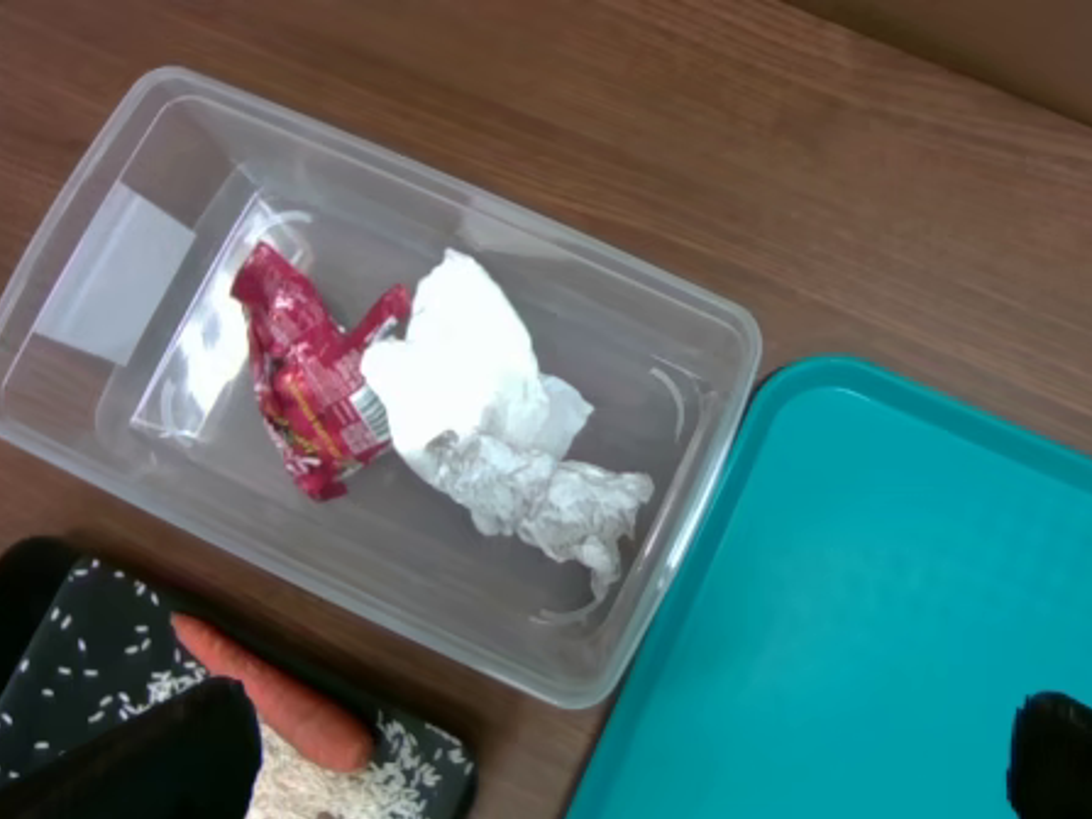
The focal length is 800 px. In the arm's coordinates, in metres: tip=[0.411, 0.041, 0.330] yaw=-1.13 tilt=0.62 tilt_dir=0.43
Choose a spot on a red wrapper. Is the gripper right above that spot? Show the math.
Red wrapper: pixel (323, 411)
Where the gripper would land: (628, 610)
Error right in the image ≈ -0.158 m
Error up in the image ≈ 0.097 m
Image right, in the arm's axes = (cos(yaw), sin(yaw)) = (cos(-1.13), sin(-1.13)) = (0.427, -0.904)
Image up, in the arm's axes = (-sin(yaw), cos(yaw)) = (0.904, 0.427)
Move = error right × image right + error up × image up = -0.158 × (0.427, -0.904) + 0.097 × (0.904, 0.427) = (0.020, 0.184) m
Target = tip + move = (0.411, 0.041) + (0.020, 0.184) = (0.431, 0.225) m
Distance to move = √(0.020² + 0.184²) = 0.185 m
Lined up (within 0.02 m)? 0.185 ≥ 0.02, so no
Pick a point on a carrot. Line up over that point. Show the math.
Carrot: pixel (311, 722)
Where the gripper would land: (628, 610)
Error right in the image ≈ -0.158 m
Error up in the image ≈ -0.059 m
Image right, in the arm's axes = (cos(yaw), sin(yaw)) = (cos(-1.13), sin(-1.13)) = (0.427, -0.904)
Image up, in the arm's axes = (-sin(yaw), cos(yaw)) = (0.904, 0.427)
Move = error right × image right + error up × image up = -0.158 × (0.427, -0.904) + (-0.059) × (0.904, 0.427) = (-0.121, 0.118) m
Target = tip + move = (0.411, 0.041) + (-0.121, 0.118) = (0.290, 0.159) m
Distance to move = √((-0.121)² + 0.118²) = 0.169 m
Lined up before the move (within 0.02 m)? 0.169 ≥ 0.02, so no
